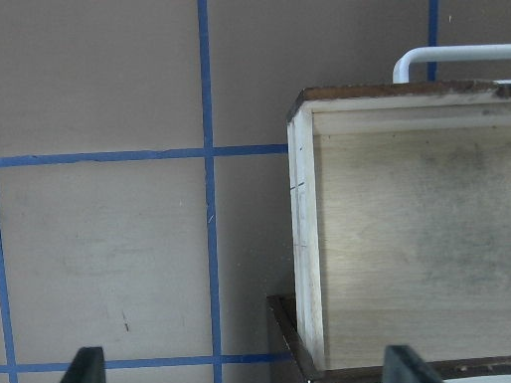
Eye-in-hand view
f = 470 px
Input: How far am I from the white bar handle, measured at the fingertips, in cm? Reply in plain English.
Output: roughly 33.1cm
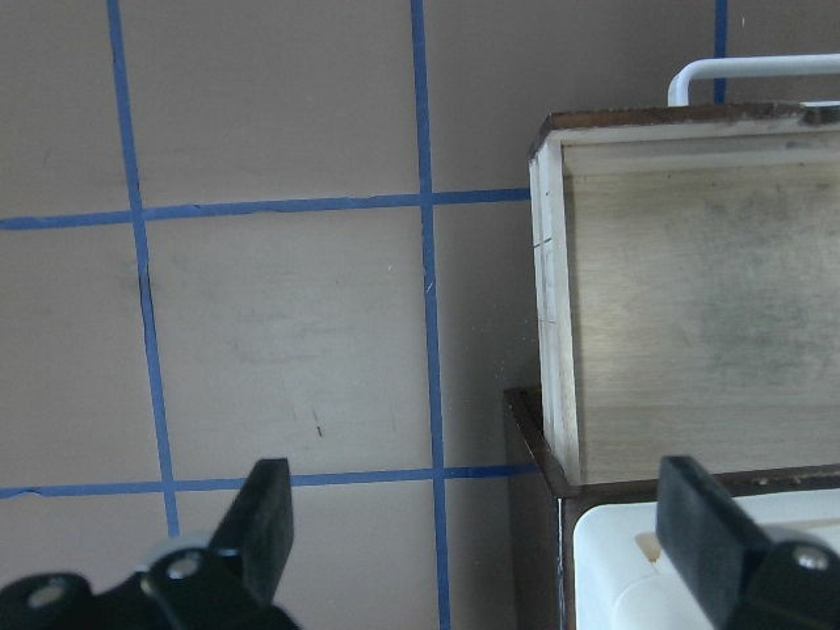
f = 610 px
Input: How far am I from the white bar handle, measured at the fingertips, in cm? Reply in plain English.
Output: roughly 34.2cm
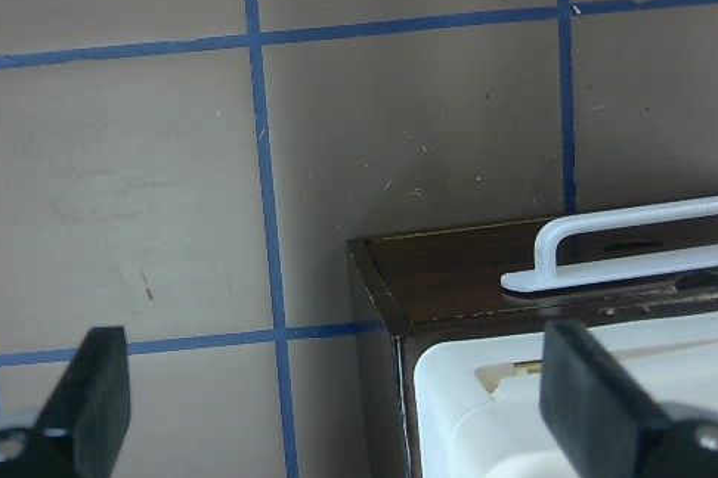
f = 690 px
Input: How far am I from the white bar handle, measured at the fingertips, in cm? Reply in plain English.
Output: roughly 25.9cm
